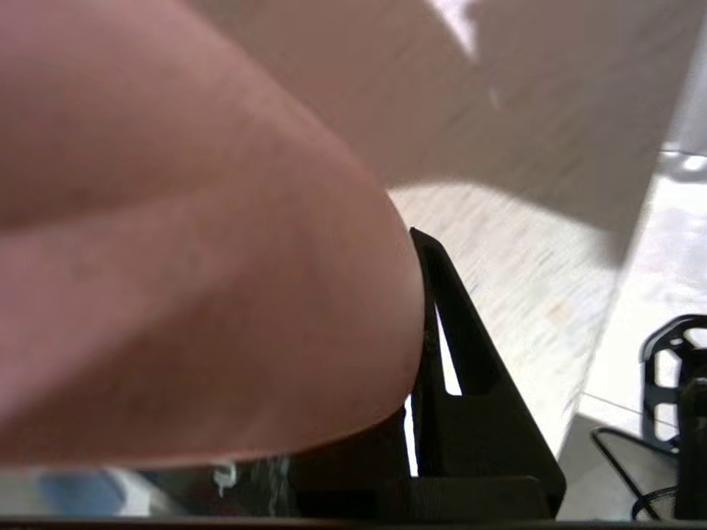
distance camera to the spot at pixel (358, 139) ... 18.1 centimeters
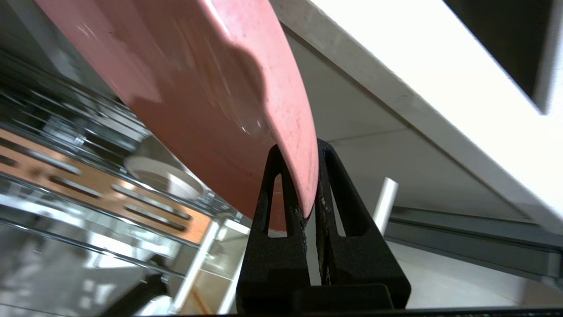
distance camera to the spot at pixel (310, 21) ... 23.6 centimeters
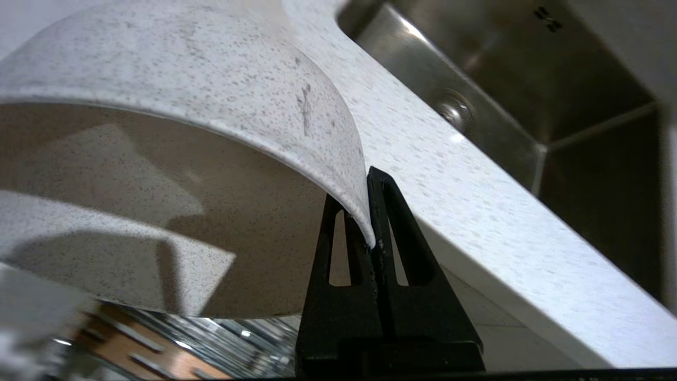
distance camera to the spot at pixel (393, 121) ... 29.2 centimeters
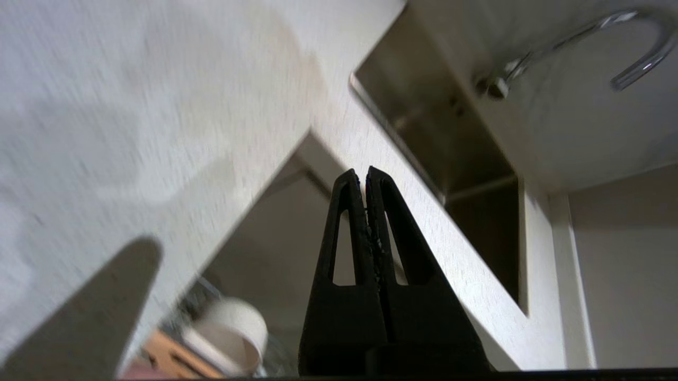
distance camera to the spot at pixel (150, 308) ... 20.7 centimeters
